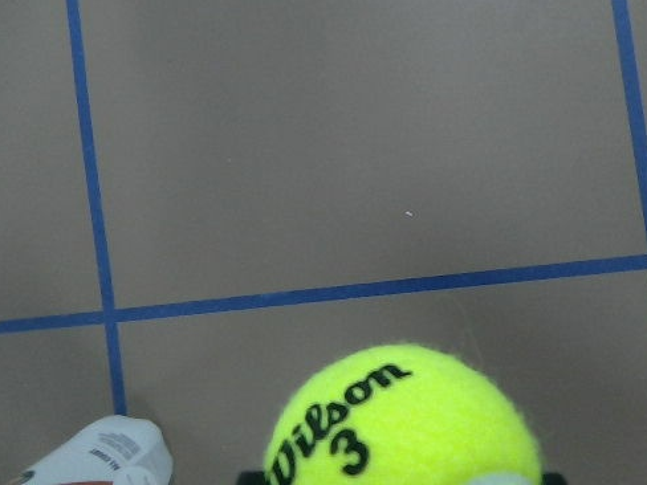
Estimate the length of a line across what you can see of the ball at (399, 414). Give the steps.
Physical size ≈ 6.0 cm
Endpoints: (281, 414), (519, 414)
Apparent size = 519 - 281 = 238 px
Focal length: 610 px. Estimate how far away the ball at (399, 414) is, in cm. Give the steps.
Depth = focal length · physical size / apparent size = 610 · 6.0 / 238 = 15.4 cm
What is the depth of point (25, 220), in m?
0.481
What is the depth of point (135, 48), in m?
0.472
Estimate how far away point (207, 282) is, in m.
0.456
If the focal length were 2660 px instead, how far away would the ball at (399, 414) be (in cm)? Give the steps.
Depth = focal length · physical size / apparent size = 2660 · 6.0 / 238 = 67.1 cm
